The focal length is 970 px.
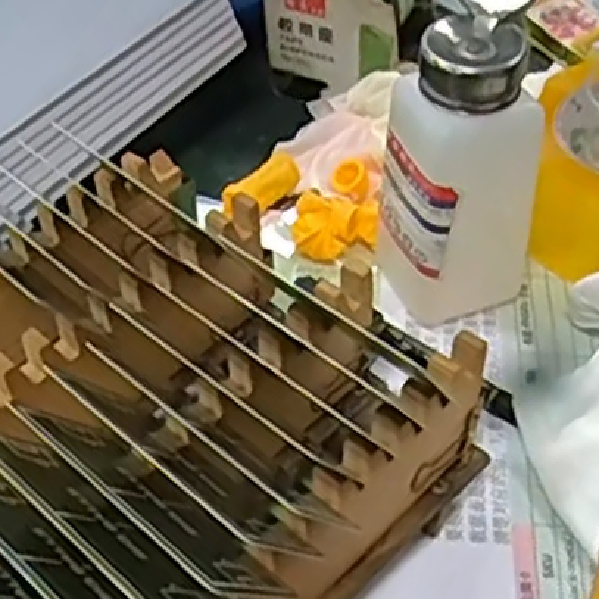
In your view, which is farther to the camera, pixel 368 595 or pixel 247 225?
pixel 247 225

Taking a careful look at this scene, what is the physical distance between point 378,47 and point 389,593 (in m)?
0.283

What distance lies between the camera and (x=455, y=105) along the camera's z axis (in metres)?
0.362

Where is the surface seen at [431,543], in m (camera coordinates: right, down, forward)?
(0.049, 0.090, 0.354)

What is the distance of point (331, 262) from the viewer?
45.4 centimetres

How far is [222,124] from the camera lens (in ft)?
1.725

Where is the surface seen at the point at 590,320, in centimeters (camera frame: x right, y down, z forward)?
(12.6, 0.9, 41.5)

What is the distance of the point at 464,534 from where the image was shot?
0.357 meters

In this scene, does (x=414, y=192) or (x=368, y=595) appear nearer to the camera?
(x=368, y=595)

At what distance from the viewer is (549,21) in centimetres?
58.5

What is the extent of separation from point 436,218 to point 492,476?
103mm

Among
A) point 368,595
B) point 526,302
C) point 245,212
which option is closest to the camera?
point 368,595

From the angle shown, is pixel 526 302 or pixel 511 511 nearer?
pixel 511 511

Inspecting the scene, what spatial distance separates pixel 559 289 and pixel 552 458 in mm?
105

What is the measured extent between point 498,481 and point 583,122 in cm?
19.2

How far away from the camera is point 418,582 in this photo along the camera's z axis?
13.50 inches

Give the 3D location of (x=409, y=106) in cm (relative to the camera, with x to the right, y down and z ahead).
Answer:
(4.3, -7.5, 37.8)

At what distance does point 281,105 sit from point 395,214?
0.528 ft

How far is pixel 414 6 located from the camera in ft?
1.645

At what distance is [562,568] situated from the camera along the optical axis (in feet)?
1.129

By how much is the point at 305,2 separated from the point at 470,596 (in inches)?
12.31

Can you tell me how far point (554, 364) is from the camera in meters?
0.410

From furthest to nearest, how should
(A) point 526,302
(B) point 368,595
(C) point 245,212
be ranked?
(A) point 526,302
(C) point 245,212
(B) point 368,595
